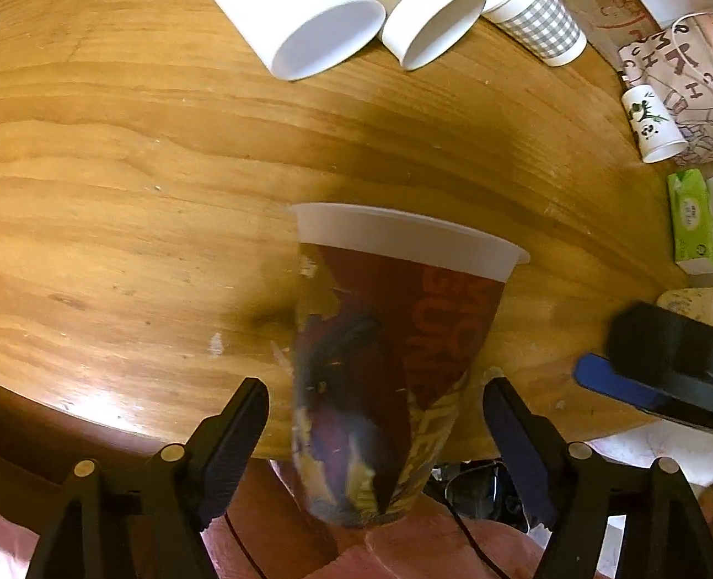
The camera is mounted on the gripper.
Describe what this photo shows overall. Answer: A wrist or gripper camera looks down at a wooden table, with dark gripper fingers at the bottom and a tall printed cup between them. More cups lie on their sides along the top and right of the view, near a green box and some patterned fabric or paper. Part of a person in pink clothing seems to be visible below the table's edge.
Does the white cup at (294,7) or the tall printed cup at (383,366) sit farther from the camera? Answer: the white cup
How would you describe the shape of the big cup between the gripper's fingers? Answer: It is a tall, tapered cup that is wider at the rim than at the base.
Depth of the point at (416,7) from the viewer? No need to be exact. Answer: 5 inches
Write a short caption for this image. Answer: Gripper fingers around a printed cup
